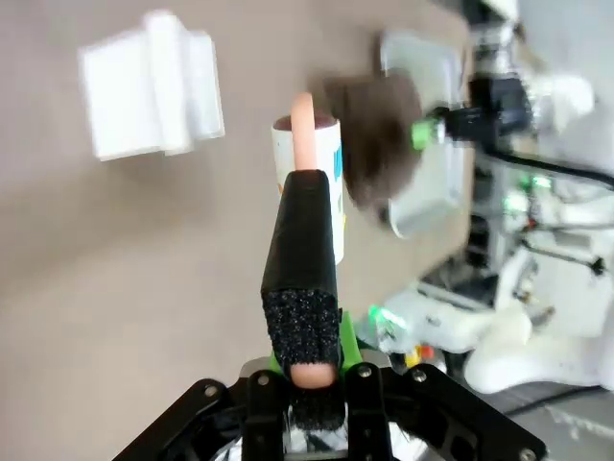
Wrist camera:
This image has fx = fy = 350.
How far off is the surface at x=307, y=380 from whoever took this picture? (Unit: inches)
about 4 in

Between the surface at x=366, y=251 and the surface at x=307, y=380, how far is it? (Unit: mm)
about 511 mm

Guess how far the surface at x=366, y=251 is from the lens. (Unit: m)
about 0.60 m

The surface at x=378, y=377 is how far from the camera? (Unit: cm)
about 10 cm

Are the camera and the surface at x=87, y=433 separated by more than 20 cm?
yes

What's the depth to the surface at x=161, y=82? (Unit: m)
about 0.23 m

